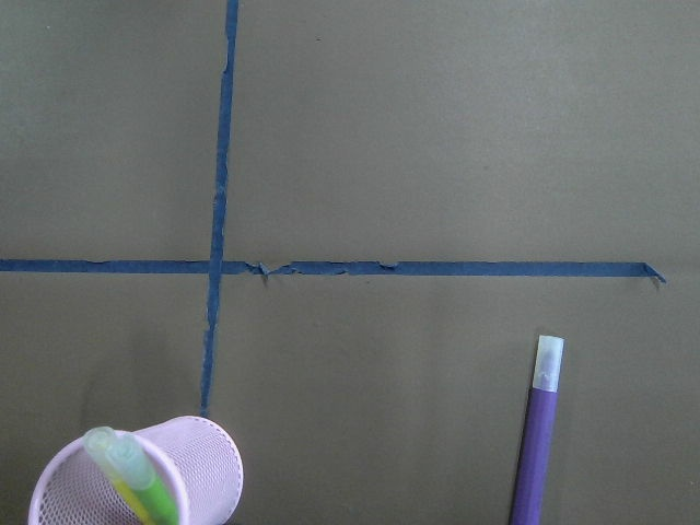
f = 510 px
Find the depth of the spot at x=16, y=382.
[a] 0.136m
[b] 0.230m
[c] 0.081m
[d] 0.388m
d
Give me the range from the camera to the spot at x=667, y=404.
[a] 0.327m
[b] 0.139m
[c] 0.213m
a
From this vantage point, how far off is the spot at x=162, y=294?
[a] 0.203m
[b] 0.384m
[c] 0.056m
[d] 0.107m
b
